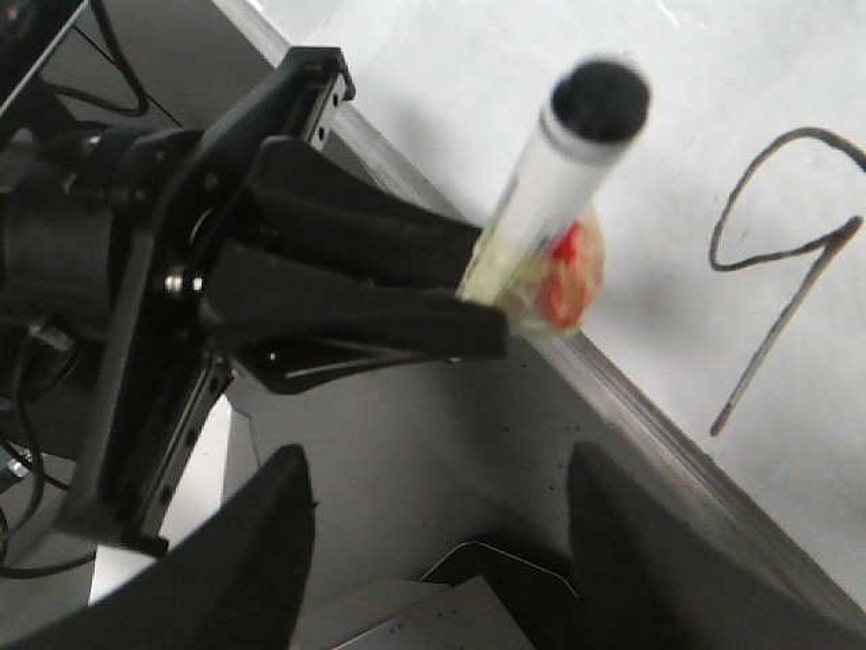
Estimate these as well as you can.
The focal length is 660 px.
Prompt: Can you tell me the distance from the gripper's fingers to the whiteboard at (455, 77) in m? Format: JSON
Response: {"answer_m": 0.209}

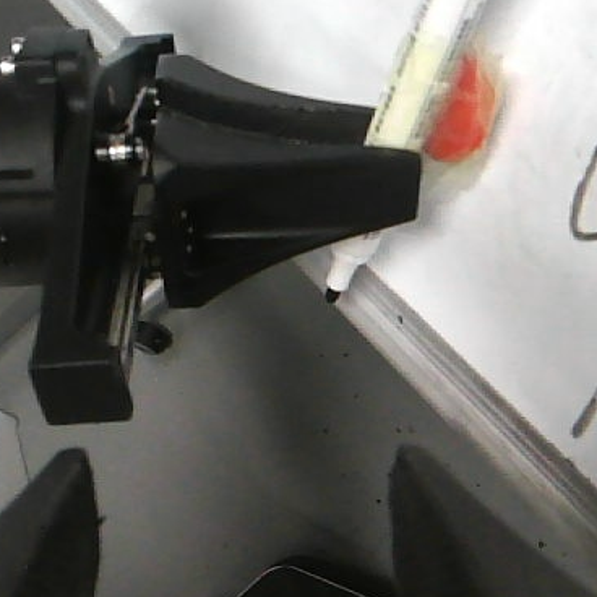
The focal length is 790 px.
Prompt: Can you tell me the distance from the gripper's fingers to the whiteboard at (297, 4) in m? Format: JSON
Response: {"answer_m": 0.197}

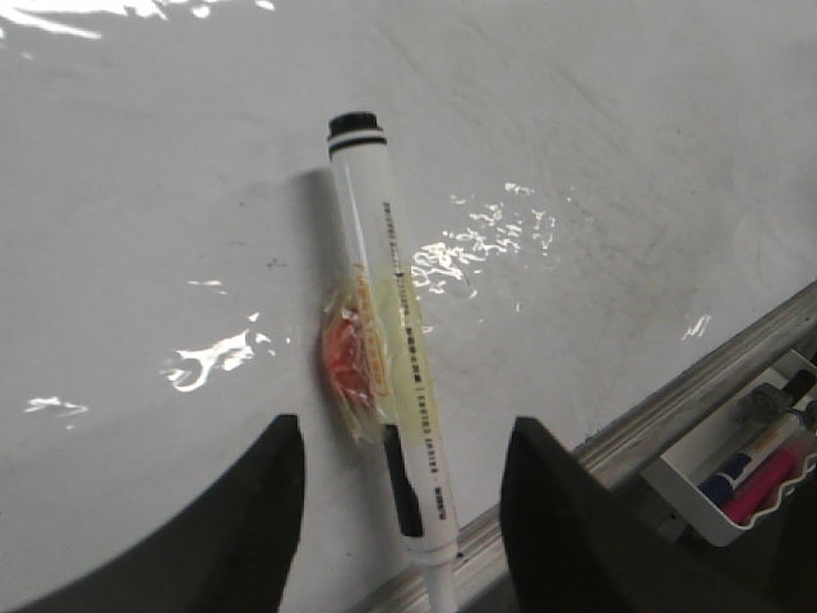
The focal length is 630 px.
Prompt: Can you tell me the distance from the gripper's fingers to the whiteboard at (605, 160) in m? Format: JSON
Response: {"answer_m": 0.181}

